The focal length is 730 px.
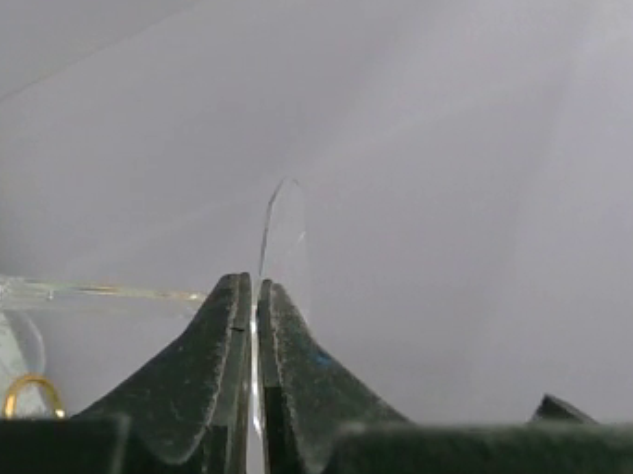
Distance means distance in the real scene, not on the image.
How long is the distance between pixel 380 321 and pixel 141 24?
1.489 ft

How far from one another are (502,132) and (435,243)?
0.465 feet

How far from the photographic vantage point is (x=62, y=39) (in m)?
0.798

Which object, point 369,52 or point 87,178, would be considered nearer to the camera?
point 369,52

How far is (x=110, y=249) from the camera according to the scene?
0.890 metres

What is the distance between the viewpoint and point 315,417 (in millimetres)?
79

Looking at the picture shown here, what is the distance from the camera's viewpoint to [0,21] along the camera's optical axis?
693 millimetres

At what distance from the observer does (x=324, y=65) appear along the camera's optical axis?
84.1 centimetres

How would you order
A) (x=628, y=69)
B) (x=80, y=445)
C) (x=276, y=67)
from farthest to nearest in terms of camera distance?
(x=276, y=67)
(x=628, y=69)
(x=80, y=445)

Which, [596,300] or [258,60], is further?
[258,60]

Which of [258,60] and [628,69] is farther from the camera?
[258,60]

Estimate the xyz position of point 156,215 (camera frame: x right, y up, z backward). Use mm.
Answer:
(-197, 26, -879)

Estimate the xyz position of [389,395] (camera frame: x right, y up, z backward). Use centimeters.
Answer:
(8.3, -18.1, -85.0)

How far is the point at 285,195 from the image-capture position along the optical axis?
2.792ft

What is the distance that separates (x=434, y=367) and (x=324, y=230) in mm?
197

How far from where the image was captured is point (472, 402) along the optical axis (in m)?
0.835

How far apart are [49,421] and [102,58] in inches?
36.24

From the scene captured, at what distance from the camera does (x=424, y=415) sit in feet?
2.777

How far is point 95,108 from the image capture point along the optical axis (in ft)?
2.920

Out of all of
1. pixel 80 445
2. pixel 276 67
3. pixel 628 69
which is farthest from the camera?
pixel 276 67

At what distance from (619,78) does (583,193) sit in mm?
127

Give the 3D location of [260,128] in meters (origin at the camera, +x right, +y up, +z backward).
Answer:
(-0.068, 0.128, -0.855)

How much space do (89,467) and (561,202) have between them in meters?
0.818
